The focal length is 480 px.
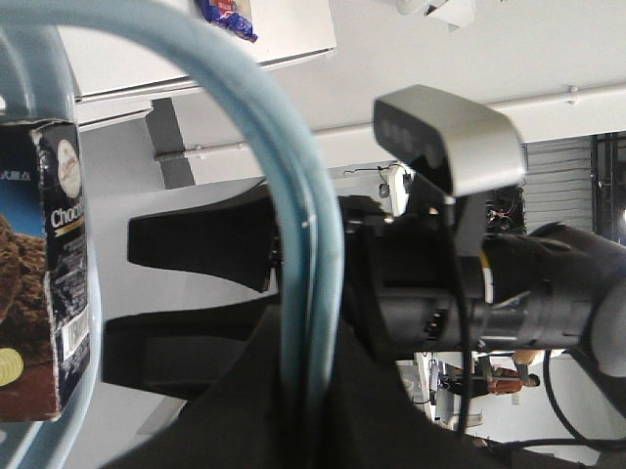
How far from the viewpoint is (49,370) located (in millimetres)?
191

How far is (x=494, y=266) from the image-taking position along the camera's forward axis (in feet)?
0.769

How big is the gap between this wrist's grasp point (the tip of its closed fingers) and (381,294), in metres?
0.094

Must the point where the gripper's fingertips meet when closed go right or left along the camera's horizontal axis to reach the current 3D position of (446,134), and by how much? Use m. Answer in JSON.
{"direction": "right", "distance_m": 0.052}

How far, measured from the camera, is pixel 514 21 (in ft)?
3.747

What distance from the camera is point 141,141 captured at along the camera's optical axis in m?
1.602

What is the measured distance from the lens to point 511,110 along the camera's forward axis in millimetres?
1236

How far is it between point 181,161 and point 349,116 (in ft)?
2.070

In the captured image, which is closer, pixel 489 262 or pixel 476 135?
pixel 476 135

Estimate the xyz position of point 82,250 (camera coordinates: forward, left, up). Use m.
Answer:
(0.217, 0.098, -0.016)

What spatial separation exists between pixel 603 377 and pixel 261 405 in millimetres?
275

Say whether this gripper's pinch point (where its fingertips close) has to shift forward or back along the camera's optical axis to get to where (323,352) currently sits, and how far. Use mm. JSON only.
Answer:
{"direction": "back", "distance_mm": 35}

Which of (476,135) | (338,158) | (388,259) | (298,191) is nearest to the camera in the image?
(298,191)

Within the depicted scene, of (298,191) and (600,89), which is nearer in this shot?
(298,191)

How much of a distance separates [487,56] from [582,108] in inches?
10.27

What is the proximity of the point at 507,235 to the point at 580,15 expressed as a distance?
108.8cm

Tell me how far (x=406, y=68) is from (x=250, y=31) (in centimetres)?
70.9

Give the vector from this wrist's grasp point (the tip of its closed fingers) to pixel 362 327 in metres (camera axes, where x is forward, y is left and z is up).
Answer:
(0.079, -0.025, -0.017)

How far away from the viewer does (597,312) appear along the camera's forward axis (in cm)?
23.7

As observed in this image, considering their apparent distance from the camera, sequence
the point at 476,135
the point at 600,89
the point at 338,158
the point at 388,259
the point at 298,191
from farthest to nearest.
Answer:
the point at 338,158 > the point at 600,89 > the point at 388,259 > the point at 476,135 > the point at 298,191

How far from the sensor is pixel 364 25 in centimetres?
124.6

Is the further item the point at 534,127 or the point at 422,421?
the point at 534,127

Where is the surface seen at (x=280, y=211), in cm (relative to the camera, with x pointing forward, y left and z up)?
(9.0, 0.4, 0.1)

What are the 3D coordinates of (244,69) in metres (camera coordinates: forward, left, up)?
(0.084, 0.010, 0.025)

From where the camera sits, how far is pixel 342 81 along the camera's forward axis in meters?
1.324

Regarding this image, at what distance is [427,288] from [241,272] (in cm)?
10.0

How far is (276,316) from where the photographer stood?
0.328 feet
